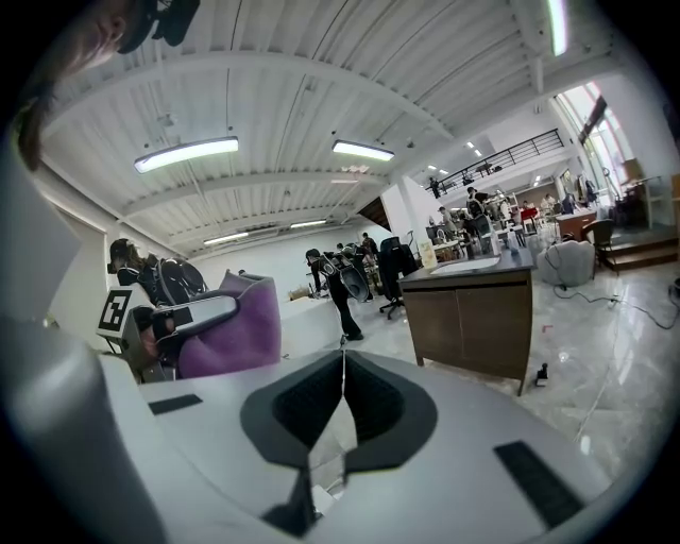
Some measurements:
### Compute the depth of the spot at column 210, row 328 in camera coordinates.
roughly 0.152 m

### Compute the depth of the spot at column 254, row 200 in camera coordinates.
roughly 3.147 m

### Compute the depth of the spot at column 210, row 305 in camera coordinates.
roughly 0.155 m

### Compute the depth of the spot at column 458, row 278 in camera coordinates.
roughly 0.757 m

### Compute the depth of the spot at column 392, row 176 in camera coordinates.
roughly 3.683 m

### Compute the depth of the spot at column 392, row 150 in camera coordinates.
roughly 2.756 m

